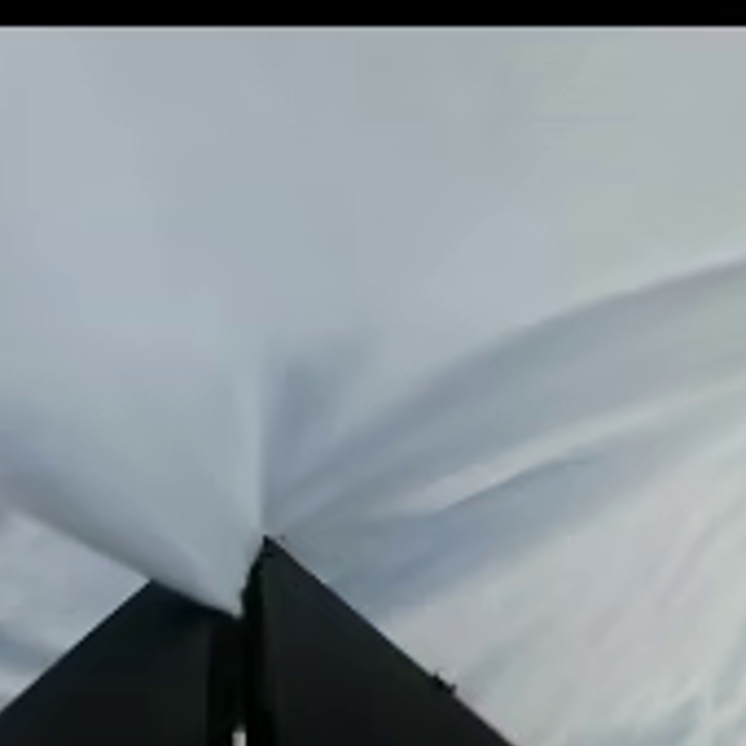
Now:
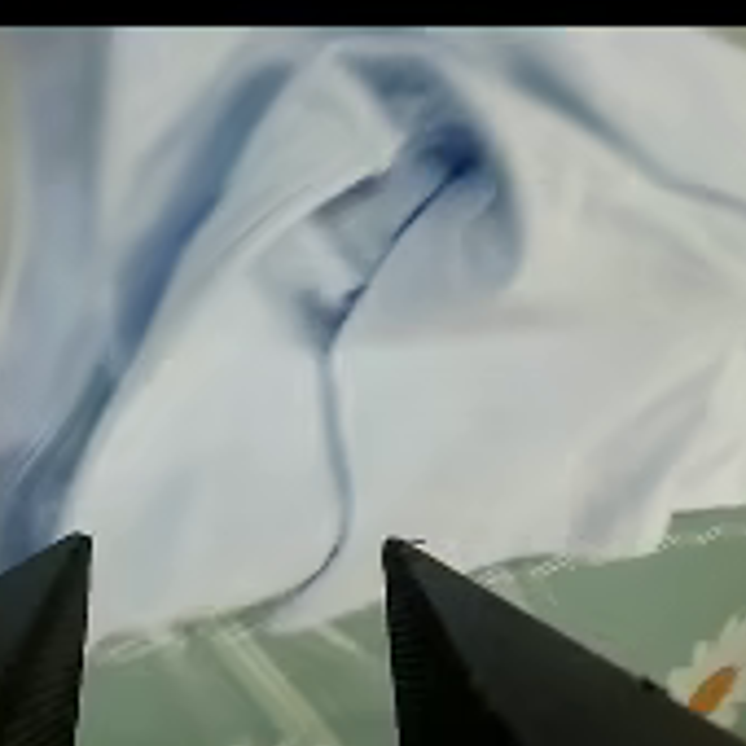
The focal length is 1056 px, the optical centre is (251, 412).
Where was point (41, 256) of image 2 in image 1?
out of view
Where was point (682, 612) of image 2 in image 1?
out of view
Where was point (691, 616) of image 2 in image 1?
out of view
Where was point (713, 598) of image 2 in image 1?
out of view
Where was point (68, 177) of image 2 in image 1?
out of view
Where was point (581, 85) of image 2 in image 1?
out of view
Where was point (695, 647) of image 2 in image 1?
out of view
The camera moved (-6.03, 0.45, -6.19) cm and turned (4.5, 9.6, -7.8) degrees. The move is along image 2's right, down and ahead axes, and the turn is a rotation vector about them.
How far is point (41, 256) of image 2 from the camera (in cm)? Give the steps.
Match in image 1: out of view, so can't triangulate
Depth ≈ 21.2 cm
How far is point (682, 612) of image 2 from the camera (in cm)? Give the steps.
Match in image 1: out of view, so can't triangulate
Depth ≈ 46.8 cm
